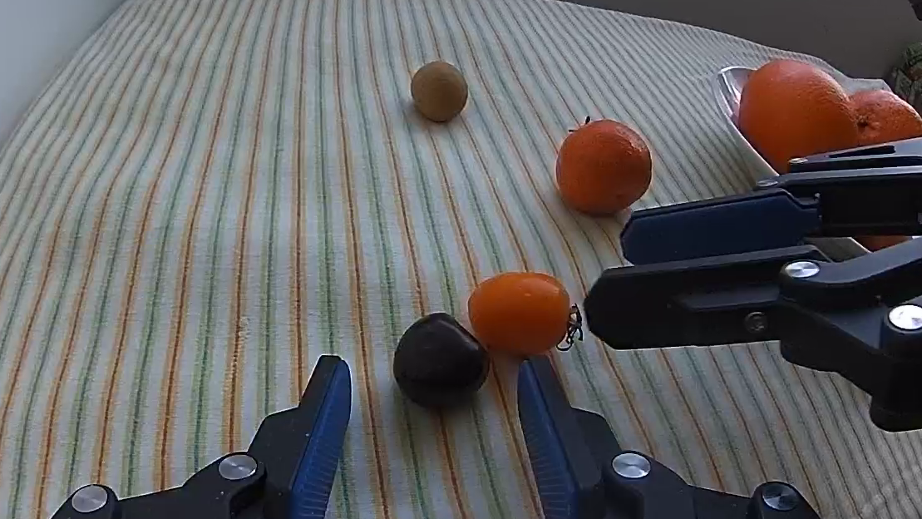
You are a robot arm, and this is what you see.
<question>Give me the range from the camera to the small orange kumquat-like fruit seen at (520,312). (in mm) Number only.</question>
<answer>132</answer>
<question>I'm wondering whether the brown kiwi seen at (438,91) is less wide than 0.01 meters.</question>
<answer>Nope.</answer>
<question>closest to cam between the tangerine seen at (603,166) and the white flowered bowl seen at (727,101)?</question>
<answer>tangerine</answer>
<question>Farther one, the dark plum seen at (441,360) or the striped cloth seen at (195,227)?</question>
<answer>striped cloth</answer>
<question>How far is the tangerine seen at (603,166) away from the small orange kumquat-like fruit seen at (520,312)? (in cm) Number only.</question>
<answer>7.1</answer>
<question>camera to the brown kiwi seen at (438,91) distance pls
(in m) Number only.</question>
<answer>0.210</answer>
